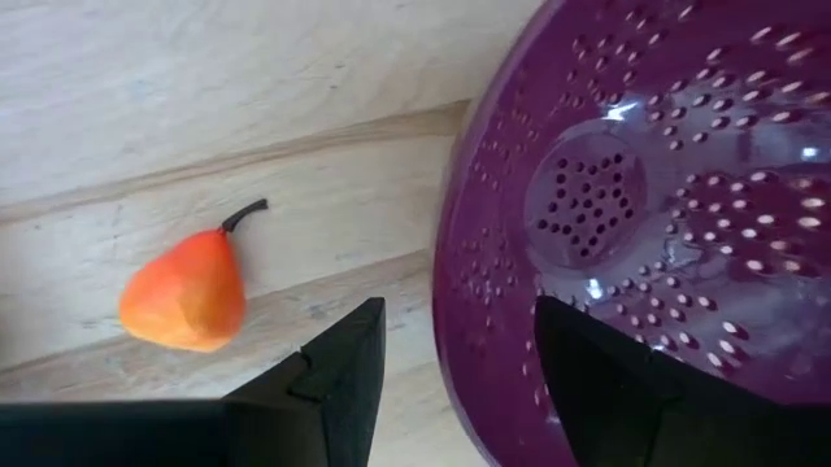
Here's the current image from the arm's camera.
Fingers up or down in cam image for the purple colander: up
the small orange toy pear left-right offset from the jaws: left 7.3 centimeters
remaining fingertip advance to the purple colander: 5.0 centimeters
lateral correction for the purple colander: right
